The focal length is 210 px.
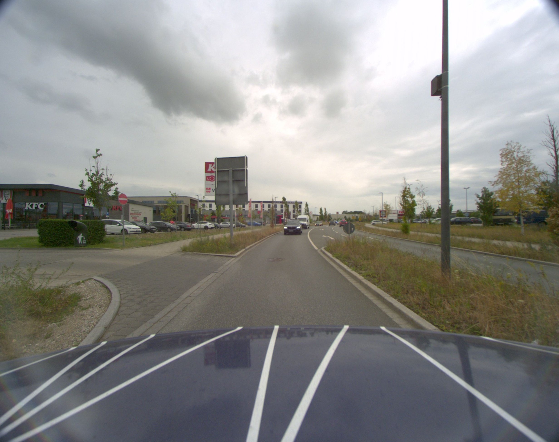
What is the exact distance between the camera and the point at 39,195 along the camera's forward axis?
31.2 metres

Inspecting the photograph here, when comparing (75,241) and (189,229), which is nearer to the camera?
(75,241)

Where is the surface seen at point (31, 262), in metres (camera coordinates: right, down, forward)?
(-9.26, 1.55, 7.59)

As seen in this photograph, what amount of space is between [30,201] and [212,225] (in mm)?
26854

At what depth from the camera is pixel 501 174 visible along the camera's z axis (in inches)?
642

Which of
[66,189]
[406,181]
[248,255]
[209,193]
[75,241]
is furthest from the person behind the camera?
[209,193]

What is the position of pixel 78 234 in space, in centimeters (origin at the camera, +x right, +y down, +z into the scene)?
(-1024, 67, 1038)

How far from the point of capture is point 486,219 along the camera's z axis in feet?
83.9

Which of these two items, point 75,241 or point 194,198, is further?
point 194,198

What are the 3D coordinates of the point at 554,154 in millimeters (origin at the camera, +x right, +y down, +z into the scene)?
(10462, -2531, 7985)

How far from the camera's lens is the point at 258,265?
7649mm

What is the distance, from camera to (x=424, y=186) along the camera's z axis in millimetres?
28118

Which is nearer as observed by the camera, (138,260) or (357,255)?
(357,255)

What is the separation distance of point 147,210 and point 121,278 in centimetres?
5414

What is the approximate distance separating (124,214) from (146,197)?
92.1 ft

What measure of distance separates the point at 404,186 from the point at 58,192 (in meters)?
46.8

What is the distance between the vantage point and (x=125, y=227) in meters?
21.6

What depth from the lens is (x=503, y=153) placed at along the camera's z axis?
53.8ft

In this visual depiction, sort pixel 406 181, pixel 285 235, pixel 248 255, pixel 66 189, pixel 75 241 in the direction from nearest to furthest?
pixel 248 255 → pixel 75 241 → pixel 406 181 → pixel 285 235 → pixel 66 189

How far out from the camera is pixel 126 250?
10657mm

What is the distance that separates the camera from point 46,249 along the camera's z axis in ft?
34.2

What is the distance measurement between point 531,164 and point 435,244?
1029 centimetres

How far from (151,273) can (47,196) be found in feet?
133
